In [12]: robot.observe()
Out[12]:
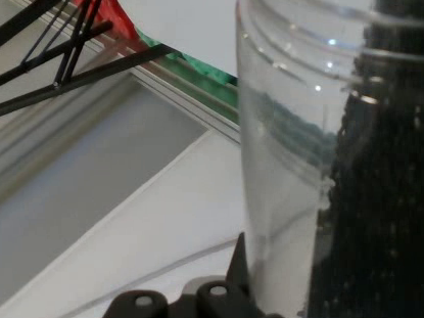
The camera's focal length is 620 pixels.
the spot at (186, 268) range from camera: 0.746 meters
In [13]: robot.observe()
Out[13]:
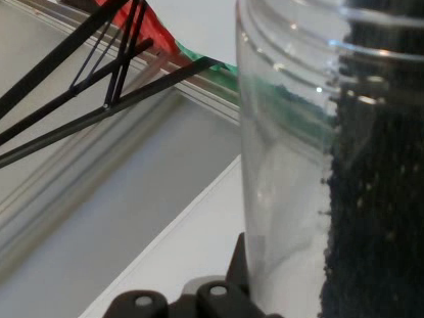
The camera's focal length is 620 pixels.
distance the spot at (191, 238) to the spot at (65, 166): 0.358 meters
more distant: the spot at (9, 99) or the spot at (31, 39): The spot at (31, 39)
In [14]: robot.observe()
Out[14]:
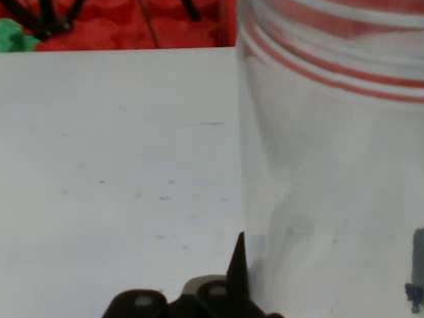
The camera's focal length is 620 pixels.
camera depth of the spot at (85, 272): 0.502 meters
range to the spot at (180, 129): 0.651 meters
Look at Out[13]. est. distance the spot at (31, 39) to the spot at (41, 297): 1.248 meters
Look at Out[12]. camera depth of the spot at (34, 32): 1.540 meters
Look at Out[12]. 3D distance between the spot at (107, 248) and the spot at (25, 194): 0.270 meters
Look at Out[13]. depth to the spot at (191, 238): 0.849 meters
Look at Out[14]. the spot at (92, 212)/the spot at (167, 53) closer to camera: The spot at (92, 212)
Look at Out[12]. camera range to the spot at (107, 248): 0.837 meters
